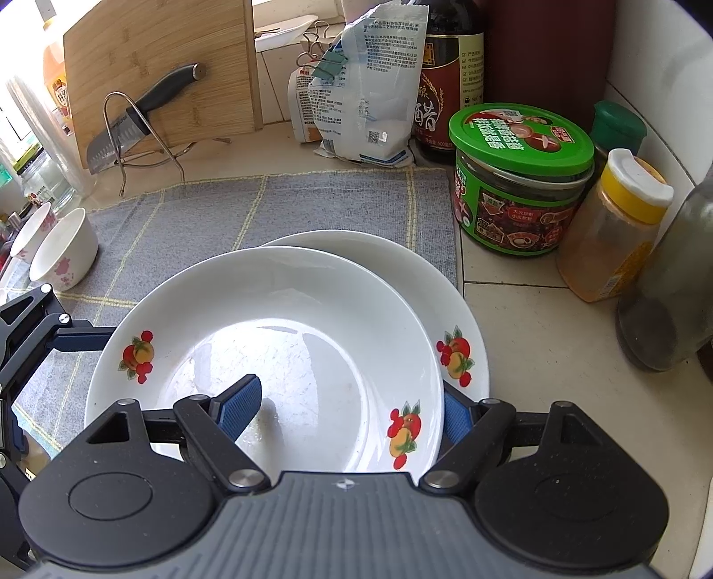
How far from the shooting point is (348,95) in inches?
9.78

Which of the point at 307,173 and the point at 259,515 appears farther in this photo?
the point at 307,173

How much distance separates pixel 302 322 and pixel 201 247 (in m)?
0.174

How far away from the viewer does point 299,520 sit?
0.152 ft

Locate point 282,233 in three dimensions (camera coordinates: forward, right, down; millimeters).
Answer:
(271, -52, -60)

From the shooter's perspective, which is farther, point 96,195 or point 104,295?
point 96,195

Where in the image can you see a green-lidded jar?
(517, 177)

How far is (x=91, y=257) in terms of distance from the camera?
304 mm

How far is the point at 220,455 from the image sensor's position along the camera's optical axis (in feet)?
0.209

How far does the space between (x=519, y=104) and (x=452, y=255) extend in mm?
140

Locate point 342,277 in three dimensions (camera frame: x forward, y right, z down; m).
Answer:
(0.155, -0.001, -0.013)

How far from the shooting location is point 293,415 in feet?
0.487

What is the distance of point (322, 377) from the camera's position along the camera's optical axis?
0.155m

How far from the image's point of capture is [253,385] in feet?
0.417

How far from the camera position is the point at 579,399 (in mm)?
159

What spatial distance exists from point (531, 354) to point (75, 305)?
440 mm

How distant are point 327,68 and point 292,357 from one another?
24.4cm

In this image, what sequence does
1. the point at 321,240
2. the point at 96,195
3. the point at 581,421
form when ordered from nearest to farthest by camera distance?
1. the point at 581,421
2. the point at 321,240
3. the point at 96,195
